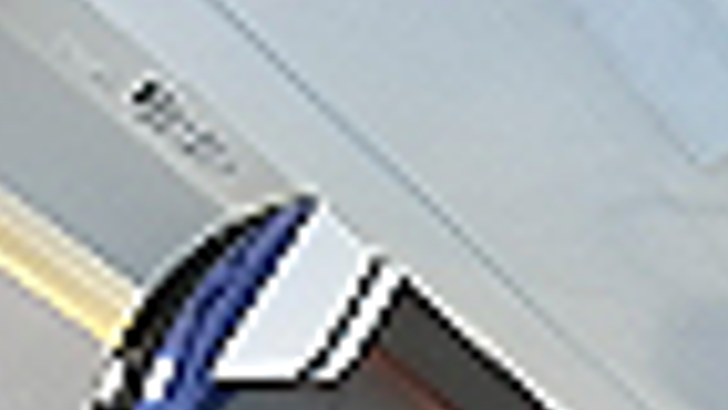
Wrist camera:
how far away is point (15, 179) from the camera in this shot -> 181 cm.
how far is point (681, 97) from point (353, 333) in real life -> 87 cm.
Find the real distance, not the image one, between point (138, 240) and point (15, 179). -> 25 cm.
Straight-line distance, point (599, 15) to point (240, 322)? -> 123 cm.
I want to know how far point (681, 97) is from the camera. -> 35 cm.
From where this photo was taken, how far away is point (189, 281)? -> 179 cm.
